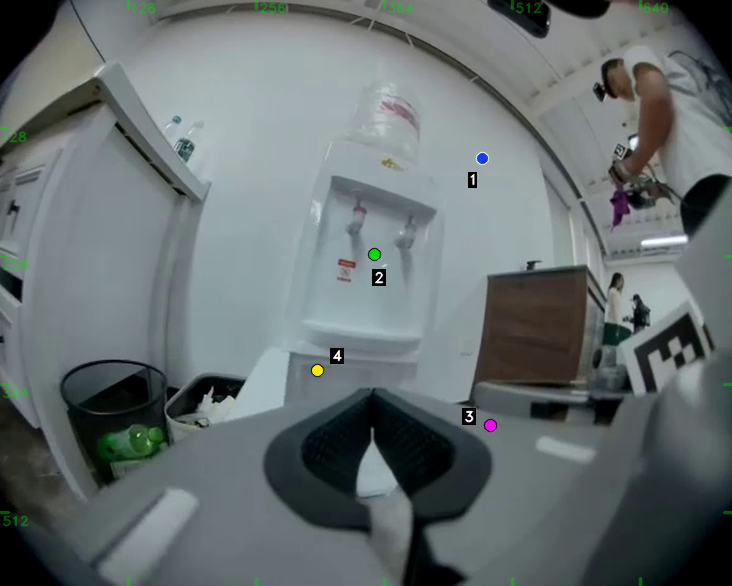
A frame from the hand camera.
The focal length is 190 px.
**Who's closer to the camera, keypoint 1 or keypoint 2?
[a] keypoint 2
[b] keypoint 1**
[a]

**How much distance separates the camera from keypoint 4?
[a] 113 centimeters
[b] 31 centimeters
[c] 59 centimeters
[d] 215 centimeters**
[b]

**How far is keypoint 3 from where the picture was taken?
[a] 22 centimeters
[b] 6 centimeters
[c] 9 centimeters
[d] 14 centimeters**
[b]

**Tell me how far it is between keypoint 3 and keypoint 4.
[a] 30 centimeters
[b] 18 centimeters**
[a]

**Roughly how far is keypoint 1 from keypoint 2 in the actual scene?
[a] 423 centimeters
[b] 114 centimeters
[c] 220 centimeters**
[b]

